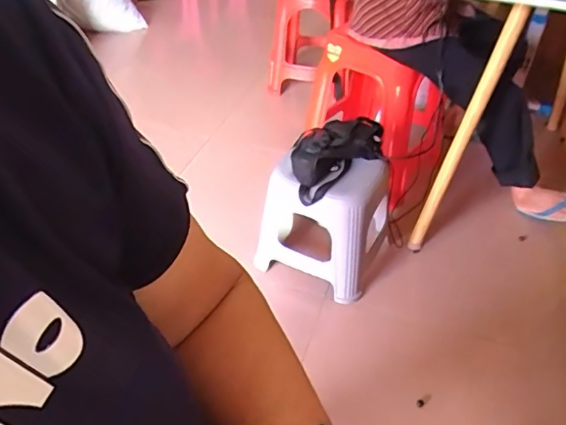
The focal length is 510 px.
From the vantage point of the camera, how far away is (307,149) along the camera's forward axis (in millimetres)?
1275

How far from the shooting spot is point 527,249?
161.0cm

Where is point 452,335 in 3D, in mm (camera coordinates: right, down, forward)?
(431, 311, 1266)

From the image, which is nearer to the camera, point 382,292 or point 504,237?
point 382,292

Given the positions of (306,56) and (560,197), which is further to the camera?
(306,56)

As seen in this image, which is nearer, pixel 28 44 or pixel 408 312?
pixel 28 44

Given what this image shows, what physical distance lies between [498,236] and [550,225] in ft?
0.541

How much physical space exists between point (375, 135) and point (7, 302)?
3.875 feet

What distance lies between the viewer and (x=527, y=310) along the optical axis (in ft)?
4.343

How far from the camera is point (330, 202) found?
1.211 metres

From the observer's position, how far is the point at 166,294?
0.936 feet

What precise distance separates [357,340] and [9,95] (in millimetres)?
1162

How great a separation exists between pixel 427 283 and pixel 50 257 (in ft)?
4.337

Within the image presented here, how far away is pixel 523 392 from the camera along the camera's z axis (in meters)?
1.109

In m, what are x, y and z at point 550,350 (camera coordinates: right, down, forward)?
(0.643, 0.331, 1.185)

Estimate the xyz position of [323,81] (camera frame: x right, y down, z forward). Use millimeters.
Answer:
(135, -429, 1657)

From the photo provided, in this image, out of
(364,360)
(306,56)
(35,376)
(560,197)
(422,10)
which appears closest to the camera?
(35,376)

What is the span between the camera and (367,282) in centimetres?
141.2

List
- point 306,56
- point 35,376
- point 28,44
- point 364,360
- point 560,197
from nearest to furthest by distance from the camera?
point 35,376 → point 28,44 → point 364,360 → point 560,197 → point 306,56

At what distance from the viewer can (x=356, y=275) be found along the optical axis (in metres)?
1.326

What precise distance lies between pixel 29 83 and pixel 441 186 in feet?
4.351

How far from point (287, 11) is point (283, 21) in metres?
0.039

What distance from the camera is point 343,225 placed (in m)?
1.233
